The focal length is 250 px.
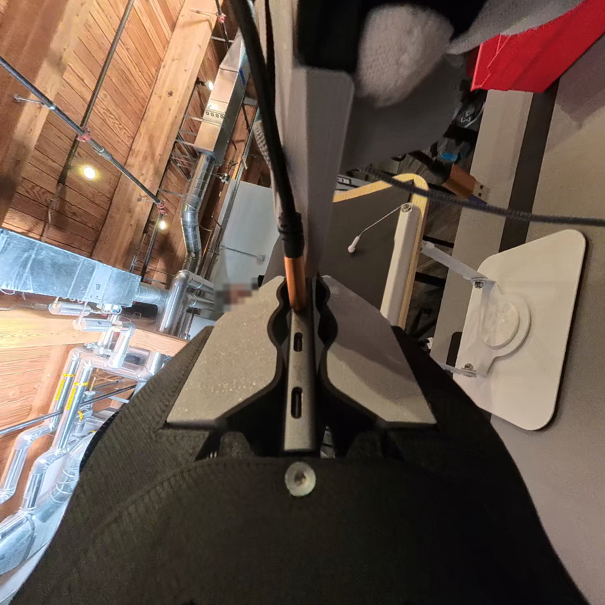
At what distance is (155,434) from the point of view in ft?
0.197

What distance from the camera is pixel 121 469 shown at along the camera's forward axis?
54 mm

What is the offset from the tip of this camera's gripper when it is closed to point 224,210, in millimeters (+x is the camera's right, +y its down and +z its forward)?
(-1434, -1679, 4543)

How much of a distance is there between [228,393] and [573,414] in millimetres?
327

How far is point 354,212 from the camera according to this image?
0.397 m

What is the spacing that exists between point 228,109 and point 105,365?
3.313 metres

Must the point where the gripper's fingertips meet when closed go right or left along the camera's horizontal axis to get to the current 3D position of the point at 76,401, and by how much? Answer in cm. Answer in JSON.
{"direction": "left", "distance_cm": 212.0}

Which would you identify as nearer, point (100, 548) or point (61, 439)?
point (100, 548)

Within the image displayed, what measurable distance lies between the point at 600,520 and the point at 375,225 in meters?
0.345

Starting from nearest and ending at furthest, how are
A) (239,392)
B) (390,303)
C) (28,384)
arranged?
(239,392) < (390,303) < (28,384)

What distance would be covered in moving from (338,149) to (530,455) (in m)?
0.359

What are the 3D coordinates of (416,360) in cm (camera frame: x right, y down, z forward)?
(3.6, 1.8, 7.9)

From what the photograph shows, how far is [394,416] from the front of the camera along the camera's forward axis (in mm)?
64

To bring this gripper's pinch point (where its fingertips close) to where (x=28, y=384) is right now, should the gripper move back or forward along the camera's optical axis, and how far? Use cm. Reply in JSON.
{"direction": "forward", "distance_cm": 237.5}

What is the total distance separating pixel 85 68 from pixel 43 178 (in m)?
1.064

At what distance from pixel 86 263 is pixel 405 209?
7.400 ft

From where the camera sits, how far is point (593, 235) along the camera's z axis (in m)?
0.259

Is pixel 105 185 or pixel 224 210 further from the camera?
pixel 224 210

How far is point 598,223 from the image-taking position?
0.240 m

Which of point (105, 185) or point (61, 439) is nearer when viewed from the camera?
point (61, 439)

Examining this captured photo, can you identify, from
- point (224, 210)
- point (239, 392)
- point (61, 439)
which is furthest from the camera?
point (224, 210)

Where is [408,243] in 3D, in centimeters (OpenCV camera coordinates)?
(12.5, -7.0, 30.1)

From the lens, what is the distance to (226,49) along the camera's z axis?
12.915ft

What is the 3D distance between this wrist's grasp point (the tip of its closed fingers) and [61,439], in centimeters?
337.3

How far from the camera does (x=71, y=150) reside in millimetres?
2290

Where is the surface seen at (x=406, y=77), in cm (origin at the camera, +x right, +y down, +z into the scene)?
(2.5, -5.5, 6.2)

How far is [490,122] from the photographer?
0.523m
